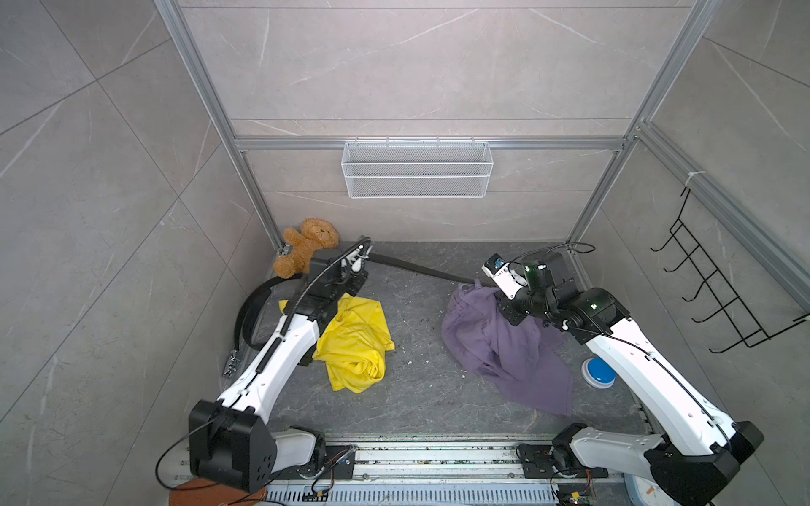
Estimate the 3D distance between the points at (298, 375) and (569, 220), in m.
1.106
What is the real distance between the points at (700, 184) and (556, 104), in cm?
40.5
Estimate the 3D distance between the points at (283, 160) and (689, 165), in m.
1.113
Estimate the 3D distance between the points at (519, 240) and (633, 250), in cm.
39.3
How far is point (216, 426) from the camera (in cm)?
43.3
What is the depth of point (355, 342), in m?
0.872
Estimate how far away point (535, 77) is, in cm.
80.9
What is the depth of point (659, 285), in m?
0.857
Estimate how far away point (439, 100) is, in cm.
85.2
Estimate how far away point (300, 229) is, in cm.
115.2
